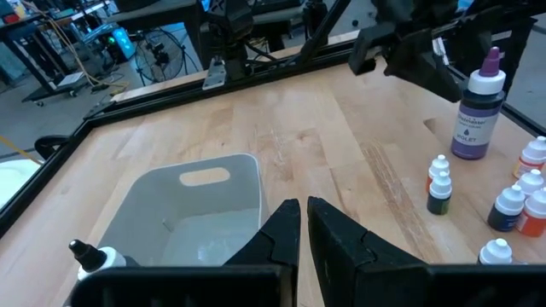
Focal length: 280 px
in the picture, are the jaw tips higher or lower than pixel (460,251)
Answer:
higher
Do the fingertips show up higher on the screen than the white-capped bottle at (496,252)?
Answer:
yes
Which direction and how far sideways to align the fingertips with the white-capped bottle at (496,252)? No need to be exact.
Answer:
right 14 cm
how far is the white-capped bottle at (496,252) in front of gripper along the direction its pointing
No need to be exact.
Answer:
6 cm
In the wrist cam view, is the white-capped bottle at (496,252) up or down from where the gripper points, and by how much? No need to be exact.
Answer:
down 7 cm
